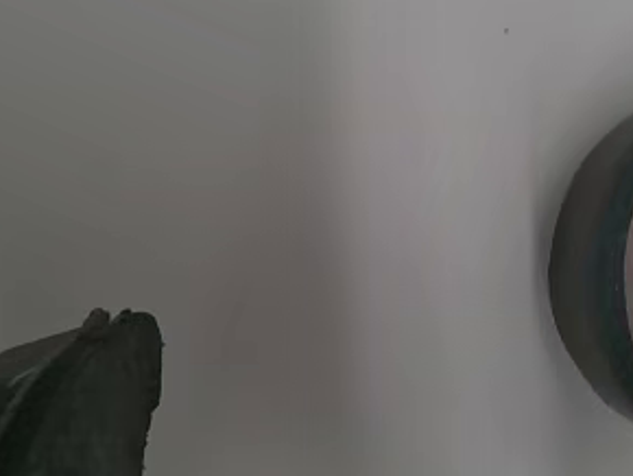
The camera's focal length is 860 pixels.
- which is nearer, the surface at (x=33, y=472) or the surface at (x=514, y=396)
= surface at (x=33, y=472)
- Estimate how far from the lens the surface at (x=383, y=149) is. [cm] Leave out the unit.
= 11.3
- The surface at (x=409, y=350) closer than 9cm to the lens?
= no
- Please report the distance between the lens and the surface at (x=402, y=188). [cm] Leave out the unit.
= 11.3
- how about the surface at (x=448, y=332), is it farther than 6.1cm from the camera
= yes
- Give me the range from the camera to the surface at (x=166, y=14). [cm] Leave out the unit.
= 11.0
